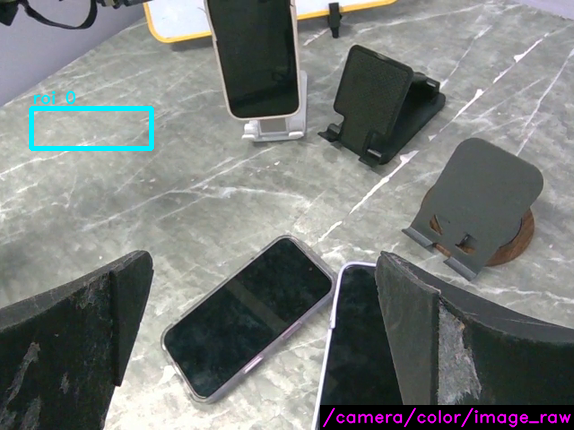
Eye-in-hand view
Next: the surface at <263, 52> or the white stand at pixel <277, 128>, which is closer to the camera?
Looking at the surface at <263, 52> and the white stand at pixel <277, 128>, what sits nearer the lens is the surface at <263, 52>.

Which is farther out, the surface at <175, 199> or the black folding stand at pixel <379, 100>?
Comparing how far the surface at <175, 199> and the black folding stand at pixel <379, 100> are from the camera, the farther is the surface at <175, 199>.

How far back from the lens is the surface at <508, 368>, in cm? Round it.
The estimated depth of the surface at <508, 368> from the camera is 6 cm.

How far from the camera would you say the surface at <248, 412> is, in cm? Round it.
The range from the camera to the surface at <248, 412> is 30 cm.

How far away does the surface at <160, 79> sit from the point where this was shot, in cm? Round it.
From where the picture was taken, the surface at <160, 79> is about 54 cm away.

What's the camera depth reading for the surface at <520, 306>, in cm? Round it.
The distance between the lens and the surface at <520, 306> is 31 cm.

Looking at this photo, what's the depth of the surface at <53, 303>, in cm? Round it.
The picture puts the surface at <53, 303> at a depth of 9 cm.

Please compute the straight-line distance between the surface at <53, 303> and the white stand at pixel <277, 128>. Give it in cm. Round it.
The surface at <53, 303> and the white stand at pixel <277, 128> sit about 36 cm from each other.

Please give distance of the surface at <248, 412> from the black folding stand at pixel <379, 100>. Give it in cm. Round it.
The surface at <248, 412> and the black folding stand at pixel <379, 100> sit about 29 cm from each other.

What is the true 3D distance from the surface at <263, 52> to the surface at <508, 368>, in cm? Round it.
Measured point to point, the surface at <263, 52> and the surface at <508, 368> are 34 cm apart.

